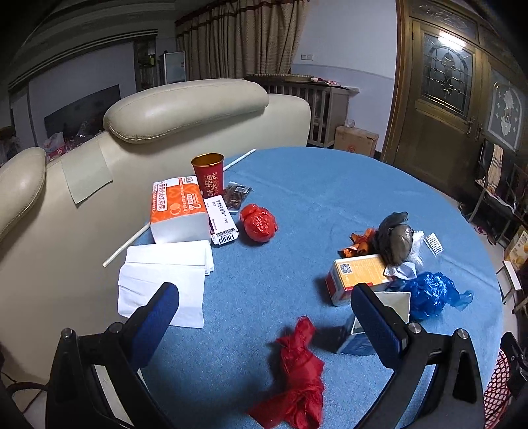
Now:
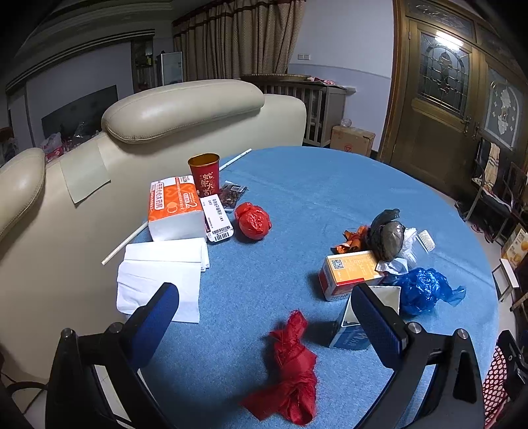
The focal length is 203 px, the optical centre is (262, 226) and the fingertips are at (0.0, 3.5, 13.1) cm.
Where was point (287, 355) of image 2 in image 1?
[294, 362]
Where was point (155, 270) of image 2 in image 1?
[157, 273]
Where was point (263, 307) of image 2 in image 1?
[269, 312]
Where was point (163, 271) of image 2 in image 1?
[166, 275]
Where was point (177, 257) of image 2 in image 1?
[180, 260]
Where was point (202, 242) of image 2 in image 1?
[206, 245]
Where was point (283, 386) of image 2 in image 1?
[290, 394]
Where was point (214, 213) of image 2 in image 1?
[219, 215]
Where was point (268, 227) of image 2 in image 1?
[274, 229]
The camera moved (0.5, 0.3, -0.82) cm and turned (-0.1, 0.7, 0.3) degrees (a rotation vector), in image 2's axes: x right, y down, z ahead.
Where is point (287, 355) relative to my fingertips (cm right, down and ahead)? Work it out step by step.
In image 1: (294, 362)
Lens distortion: too large to triangulate
Depth ≈ 17.1 cm
Right of the camera ≈ 2.5 cm
Down from the camera ≈ 12.8 cm
From the fingertips = (right, down, depth) − fingertips = (2.5, 12.8, 17.1) − (0.0, 3.5, 13.1) = (2.5, 9.3, 4.0) cm
Between the fingers? no
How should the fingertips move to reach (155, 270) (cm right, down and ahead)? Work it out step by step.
In image 1: (157, 273)
Lens distortion: too large to triangulate
Depth ≈ 24.9 cm
Right of the camera ≈ -14.8 cm
Down from the camera ≈ 6.1 cm
From the fingertips = (right, down, depth) − fingertips = (-14.8, 6.1, 24.9) − (0.0, 3.5, 13.1) = (-14.8, 2.6, 11.8) cm
Between the fingers? no
